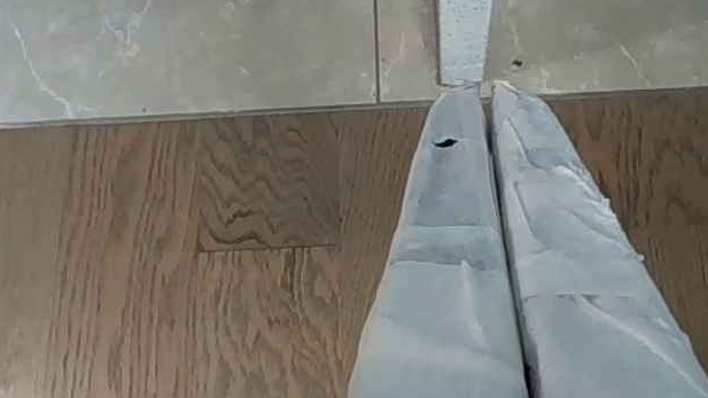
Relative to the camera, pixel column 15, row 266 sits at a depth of 27.8 inches.
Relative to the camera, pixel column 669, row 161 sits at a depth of 26.5 inches.
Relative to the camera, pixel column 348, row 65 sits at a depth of 28.7 inches.
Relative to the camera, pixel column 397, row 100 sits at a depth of 28.1 inches.
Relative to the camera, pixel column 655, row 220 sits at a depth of 26.0 inches.
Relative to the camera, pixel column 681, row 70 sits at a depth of 27.3 inches.
